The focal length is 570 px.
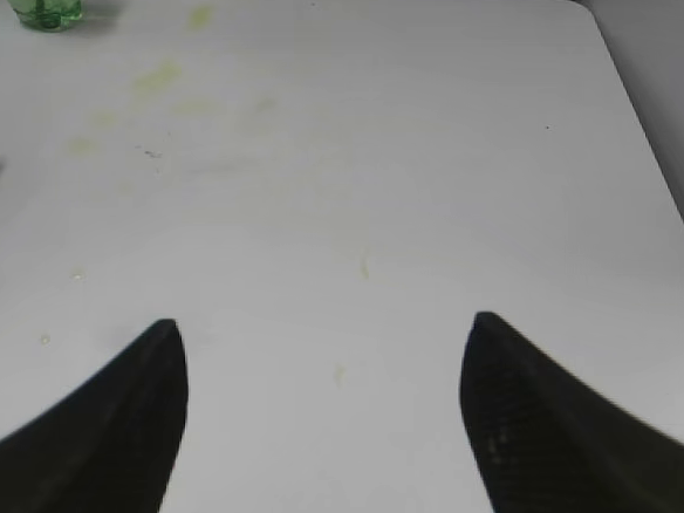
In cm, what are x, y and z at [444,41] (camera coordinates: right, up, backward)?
(10.0, 21.0, -56.0)

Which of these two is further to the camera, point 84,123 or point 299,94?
point 299,94

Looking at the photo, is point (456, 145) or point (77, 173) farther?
point (456, 145)

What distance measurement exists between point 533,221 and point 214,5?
0.38 m

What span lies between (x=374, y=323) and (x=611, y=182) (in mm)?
239

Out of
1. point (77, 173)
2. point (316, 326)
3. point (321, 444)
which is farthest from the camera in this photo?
point (77, 173)

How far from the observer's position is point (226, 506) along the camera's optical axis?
11.67 inches

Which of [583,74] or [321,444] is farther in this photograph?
[583,74]

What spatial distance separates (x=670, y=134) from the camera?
49.6 cm

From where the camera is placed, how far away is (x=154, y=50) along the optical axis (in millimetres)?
513

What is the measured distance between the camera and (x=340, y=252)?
1.303ft

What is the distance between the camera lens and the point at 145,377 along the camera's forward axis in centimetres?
9.4

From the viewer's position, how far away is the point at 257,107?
1.573ft

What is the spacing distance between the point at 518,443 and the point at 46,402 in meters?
0.30

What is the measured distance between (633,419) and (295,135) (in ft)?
1.33

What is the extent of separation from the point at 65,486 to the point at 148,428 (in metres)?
0.03

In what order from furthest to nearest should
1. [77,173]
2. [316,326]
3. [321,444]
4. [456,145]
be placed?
[456,145]
[77,173]
[316,326]
[321,444]

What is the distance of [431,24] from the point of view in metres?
0.58

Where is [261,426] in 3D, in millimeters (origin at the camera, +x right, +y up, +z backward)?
(-44, -94, -321)

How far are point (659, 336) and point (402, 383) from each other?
17.5 cm

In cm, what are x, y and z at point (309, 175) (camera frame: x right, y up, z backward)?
(-2.5, 6.3, -43.8)

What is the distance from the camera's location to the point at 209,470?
1.002 ft

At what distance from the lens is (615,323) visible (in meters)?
0.38
